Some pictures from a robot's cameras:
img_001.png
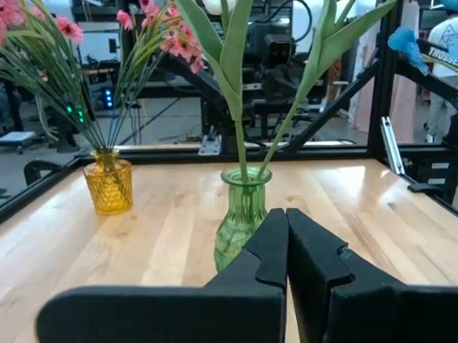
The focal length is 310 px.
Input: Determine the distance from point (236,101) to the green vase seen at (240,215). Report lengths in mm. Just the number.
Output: 121
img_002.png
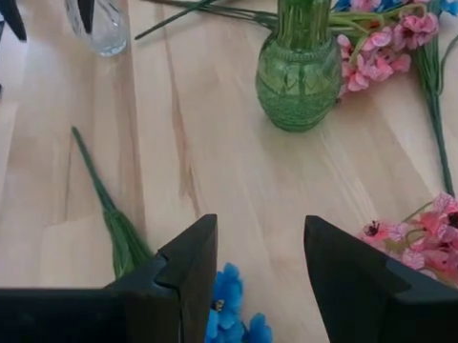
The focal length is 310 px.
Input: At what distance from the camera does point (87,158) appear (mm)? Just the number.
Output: 306
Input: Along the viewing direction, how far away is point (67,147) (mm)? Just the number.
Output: 318
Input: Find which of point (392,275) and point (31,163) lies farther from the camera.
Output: point (31,163)
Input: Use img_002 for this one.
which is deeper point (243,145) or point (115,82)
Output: point (115,82)
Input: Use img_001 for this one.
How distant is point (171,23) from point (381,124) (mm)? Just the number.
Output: 547
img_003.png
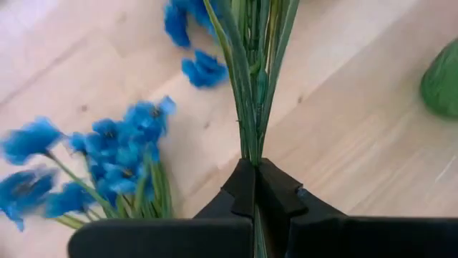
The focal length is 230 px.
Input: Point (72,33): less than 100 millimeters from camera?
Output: Nope.
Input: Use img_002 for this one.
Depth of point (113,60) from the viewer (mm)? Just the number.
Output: 377
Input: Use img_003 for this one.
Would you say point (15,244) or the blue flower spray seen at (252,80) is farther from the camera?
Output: point (15,244)
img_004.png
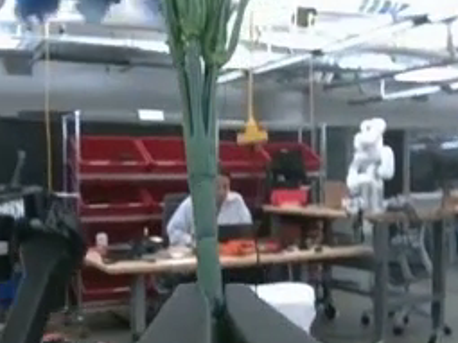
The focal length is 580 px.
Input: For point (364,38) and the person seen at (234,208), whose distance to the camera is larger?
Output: point (364,38)
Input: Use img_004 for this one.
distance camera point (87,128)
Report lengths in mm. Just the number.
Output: 4561
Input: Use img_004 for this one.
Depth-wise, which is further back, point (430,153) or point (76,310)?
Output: point (430,153)
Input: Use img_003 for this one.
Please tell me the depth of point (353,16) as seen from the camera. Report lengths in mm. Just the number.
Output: 215
